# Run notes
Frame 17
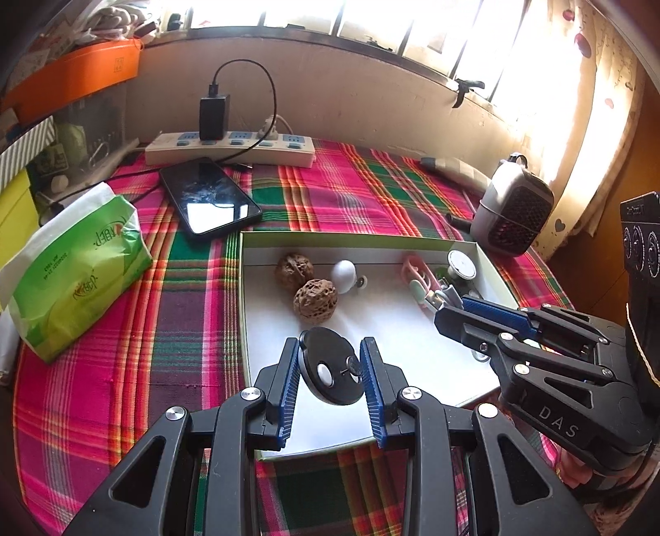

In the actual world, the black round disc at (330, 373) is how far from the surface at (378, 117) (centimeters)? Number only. 51.8
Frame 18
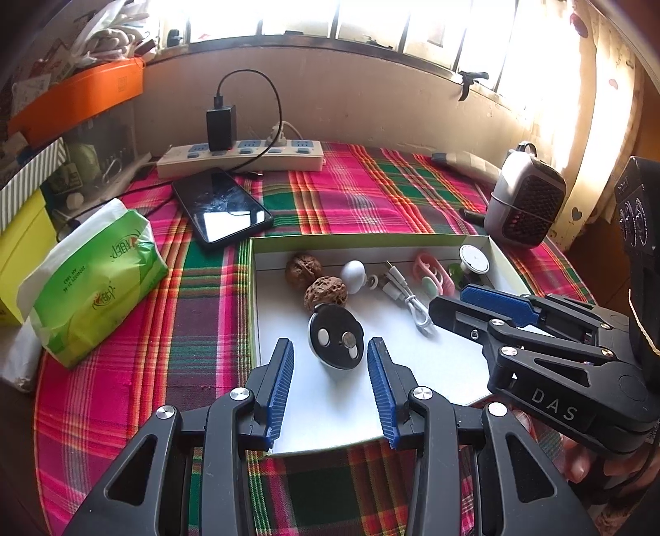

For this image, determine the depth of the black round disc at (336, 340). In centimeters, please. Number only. 14.8
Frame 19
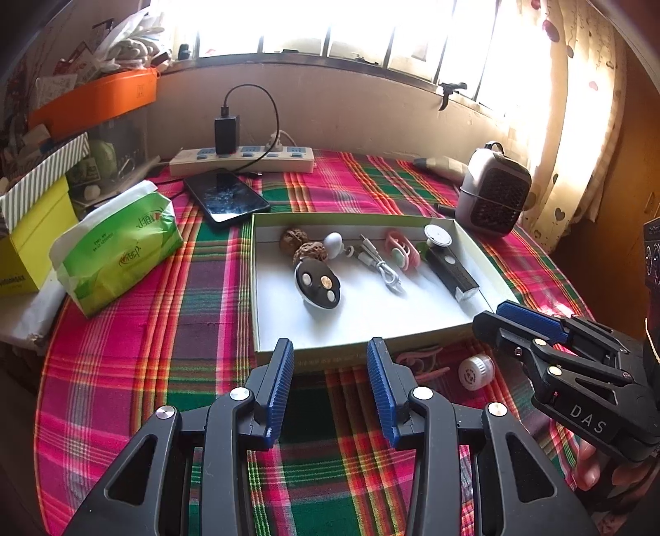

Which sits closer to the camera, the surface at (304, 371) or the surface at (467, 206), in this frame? surface at (304, 371)
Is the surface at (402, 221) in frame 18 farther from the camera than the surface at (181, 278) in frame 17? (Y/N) Y
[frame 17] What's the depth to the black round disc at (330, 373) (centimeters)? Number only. 10.5
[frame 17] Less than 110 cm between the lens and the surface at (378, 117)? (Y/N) Y
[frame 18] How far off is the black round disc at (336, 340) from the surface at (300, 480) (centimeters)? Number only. 8.8
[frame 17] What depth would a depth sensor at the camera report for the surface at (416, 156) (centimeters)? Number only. 52.8
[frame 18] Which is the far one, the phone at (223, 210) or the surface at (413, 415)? phone at (223, 210)
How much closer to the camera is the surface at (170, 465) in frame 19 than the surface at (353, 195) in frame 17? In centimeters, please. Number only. 26.1
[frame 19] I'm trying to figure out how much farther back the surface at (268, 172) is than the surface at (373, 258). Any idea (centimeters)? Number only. 13.4
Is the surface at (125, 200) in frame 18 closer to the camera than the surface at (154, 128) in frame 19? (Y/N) Y
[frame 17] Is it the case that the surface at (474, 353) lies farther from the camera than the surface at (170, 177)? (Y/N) N
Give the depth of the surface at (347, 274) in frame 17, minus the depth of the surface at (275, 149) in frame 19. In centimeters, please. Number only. -20.5
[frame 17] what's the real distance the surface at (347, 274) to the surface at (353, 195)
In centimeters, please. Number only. 16.1
